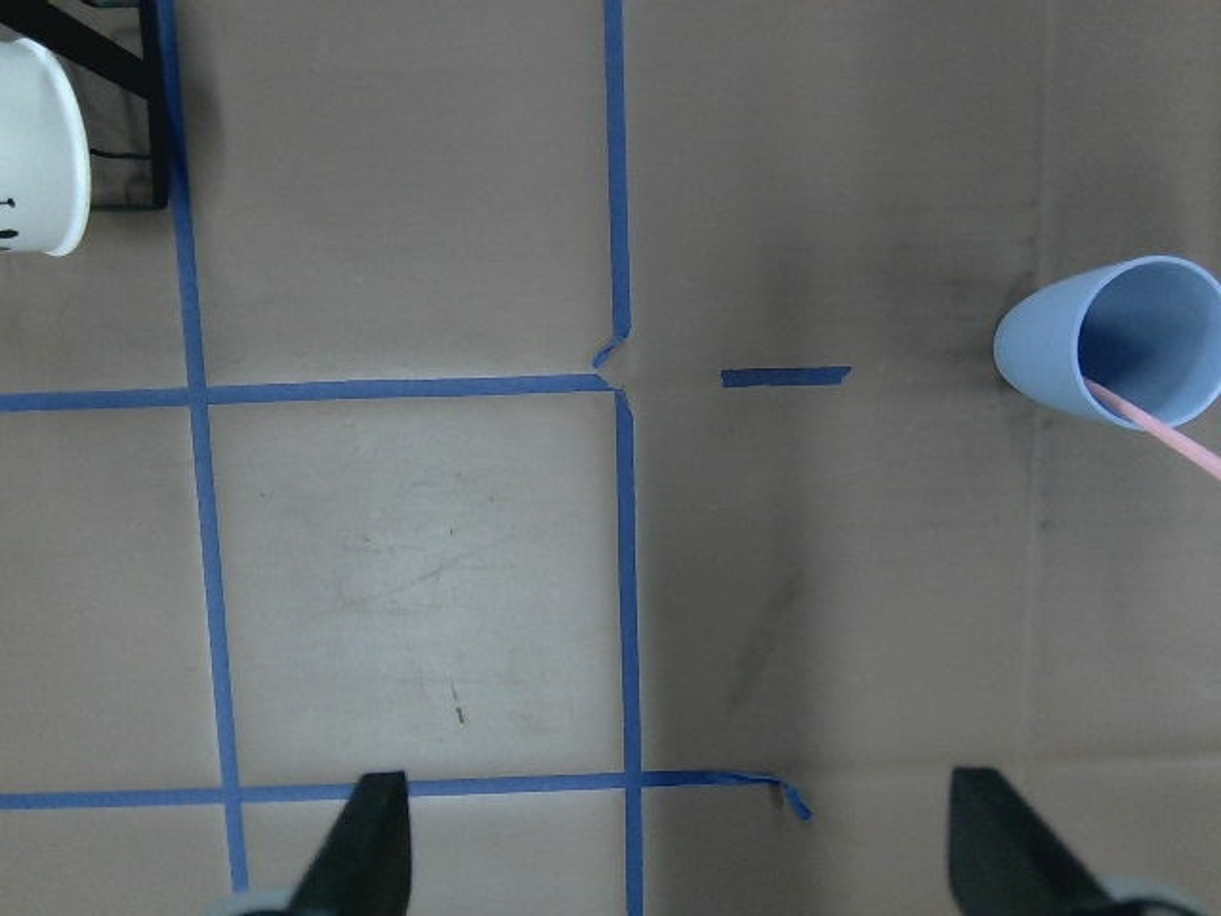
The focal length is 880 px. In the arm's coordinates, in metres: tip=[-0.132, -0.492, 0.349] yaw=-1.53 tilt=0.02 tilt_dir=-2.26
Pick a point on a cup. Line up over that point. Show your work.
Cup: pixel (44, 147)
Spot straight below the gripper: (626, 487)
Gap right in the image ≈ -0.242 m
Gap up in the image ≈ 0.165 m
Image right, in the arm's axes = (cos(yaw), sin(yaw)) = (cos(-1.53), sin(-1.53)) = (0.041, -0.999)
Image up, in the arm's axes = (-sin(yaw), cos(yaw)) = (0.999, 0.041)
Move = gap right × image right + gap up × image up = -0.242 × (0.041, -0.999) + 0.165 × (0.999, 0.041) = (0.155, 0.249) m
New position = tip + move = (-0.132, -0.492) + (0.155, 0.249) = (0.023, -0.243) m
Length of the move = √(0.155² + 0.249²) = 0.293 m
Lined up already (within 0.02 m)? 0.293 ≥ 0.02, so no
